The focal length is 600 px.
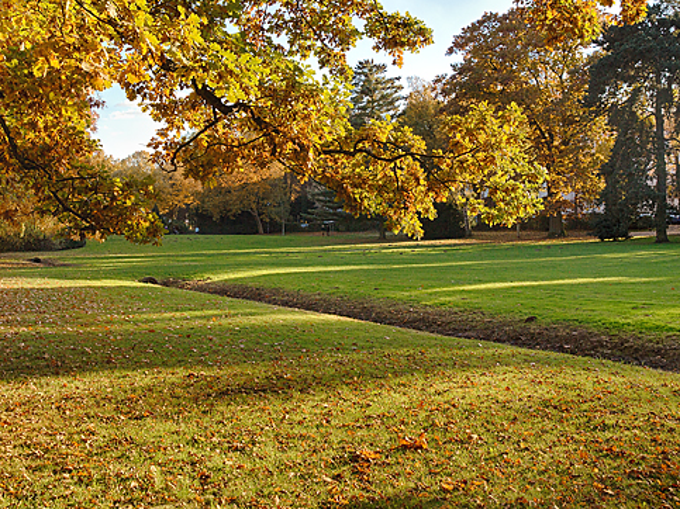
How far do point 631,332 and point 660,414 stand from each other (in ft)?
16.6

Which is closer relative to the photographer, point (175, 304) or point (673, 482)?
point (673, 482)

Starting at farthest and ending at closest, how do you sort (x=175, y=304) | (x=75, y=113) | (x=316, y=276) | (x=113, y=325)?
(x=316, y=276) → (x=175, y=304) → (x=113, y=325) → (x=75, y=113)

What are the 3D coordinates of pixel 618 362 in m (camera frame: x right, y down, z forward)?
(4.46, 1.66, 10.49)

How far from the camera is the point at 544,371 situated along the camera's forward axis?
29.4 feet

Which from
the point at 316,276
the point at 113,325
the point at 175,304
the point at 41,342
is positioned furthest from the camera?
the point at 316,276

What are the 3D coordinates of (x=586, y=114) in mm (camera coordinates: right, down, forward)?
(14636, -8617, 36552)

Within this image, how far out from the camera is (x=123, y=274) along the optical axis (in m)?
25.2

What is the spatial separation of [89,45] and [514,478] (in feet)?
16.2

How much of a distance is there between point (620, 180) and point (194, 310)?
1337 inches

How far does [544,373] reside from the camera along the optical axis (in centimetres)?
886

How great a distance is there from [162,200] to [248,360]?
3571 millimetres

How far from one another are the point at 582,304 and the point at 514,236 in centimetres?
3508

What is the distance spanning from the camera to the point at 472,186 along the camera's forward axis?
6345mm

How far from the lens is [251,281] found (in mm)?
21061

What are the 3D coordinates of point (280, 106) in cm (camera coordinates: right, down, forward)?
(-55, -136, 524)

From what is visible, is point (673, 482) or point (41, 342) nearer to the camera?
point (673, 482)

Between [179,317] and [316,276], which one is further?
[316,276]

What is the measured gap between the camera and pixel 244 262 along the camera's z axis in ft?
97.1

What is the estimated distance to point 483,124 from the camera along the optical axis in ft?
20.1

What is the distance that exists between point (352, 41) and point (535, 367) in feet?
17.8

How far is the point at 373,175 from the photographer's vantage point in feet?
19.4

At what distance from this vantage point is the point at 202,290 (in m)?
20.4
